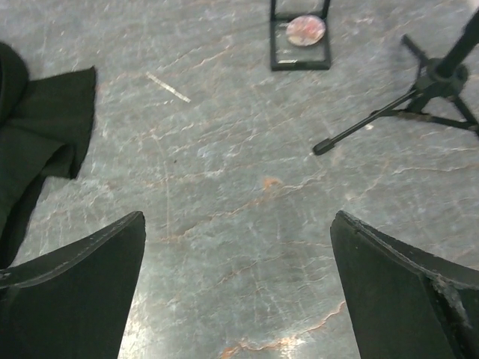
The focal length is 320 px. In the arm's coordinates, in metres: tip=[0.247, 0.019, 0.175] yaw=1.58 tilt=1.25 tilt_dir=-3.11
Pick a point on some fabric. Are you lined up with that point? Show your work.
Fabric: pixel (10, 123)
Going straight down, the gripper lands at: (250, 261)
Offset right in the image: about -0.269 m
Offset up in the image: about 0.152 m
Image right, in the arm's axes = (cos(yaw), sin(yaw)) = (cos(1.58), sin(1.58)) = (-0.009, 1.000)
Image up, in the arm's axes = (-sin(yaw), cos(yaw)) = (-1.000, -0.009)
Move = offset right * image right + offset up * image up = -0.269 * (-0.009, 1.000) + 0.152 * (-1.000, -0.009) = (-0.150, -0.270) m
New position = tip + move = (0.247, 0.019) + (-0.150, -0.270) = (0.097, -0.251) m
Distance to move = sqrt((-0.150)^2 + (-0.270)^2) = 0.309 m
Lined up (within 0.02 m)? 0.309 >= 0.02, so no
